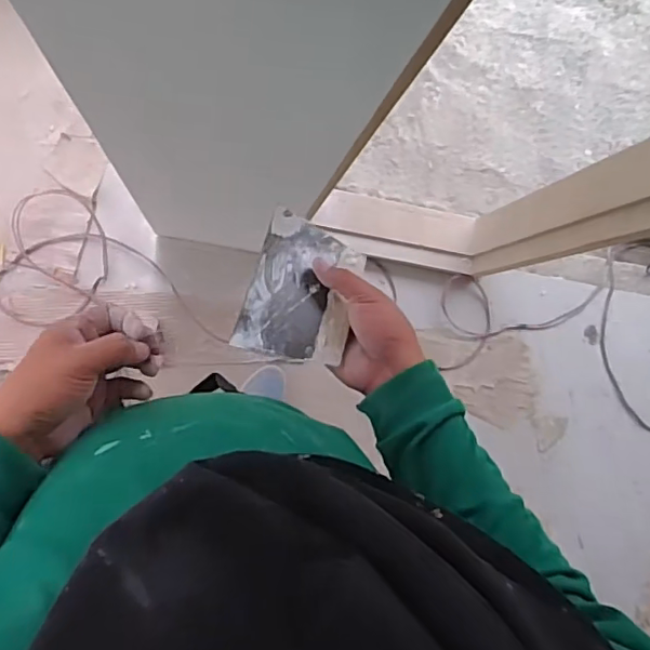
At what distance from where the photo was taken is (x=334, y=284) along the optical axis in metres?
0.542

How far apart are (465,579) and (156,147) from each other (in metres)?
0.578

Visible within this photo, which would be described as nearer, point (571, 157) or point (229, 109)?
point (229, 109)

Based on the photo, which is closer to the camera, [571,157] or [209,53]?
[209,53]

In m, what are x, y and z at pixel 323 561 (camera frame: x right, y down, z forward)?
(-0.001, 0.098, 0.258)

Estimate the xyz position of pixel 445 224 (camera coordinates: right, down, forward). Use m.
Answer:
(0.323, -0.276, 1.624)

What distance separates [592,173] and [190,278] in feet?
2.887

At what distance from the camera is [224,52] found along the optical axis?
2.067ft

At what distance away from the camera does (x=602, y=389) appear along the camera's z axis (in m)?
1.672

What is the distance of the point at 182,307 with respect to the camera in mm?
1415

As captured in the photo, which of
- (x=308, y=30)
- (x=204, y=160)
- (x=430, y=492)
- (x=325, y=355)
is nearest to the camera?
(x=430, y=492)

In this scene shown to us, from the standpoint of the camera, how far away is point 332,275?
540 mm

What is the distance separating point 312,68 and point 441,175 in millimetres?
1156

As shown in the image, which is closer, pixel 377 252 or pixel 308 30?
pixel 308 30

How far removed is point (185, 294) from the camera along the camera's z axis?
4.648 feet

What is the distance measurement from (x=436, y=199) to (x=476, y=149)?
0.652 ft

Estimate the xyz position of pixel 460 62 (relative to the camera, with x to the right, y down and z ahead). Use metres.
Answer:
(0.388, -0.761, 1.707)

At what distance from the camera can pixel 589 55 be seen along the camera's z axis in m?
1.746

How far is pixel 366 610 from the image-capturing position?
0.781 ft

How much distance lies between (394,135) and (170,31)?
1.137 metres

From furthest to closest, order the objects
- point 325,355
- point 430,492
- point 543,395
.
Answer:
point 543,395 → point 325,355 → point 430,492

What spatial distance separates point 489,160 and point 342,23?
4.100ft

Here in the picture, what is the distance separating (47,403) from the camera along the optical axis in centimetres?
41.3
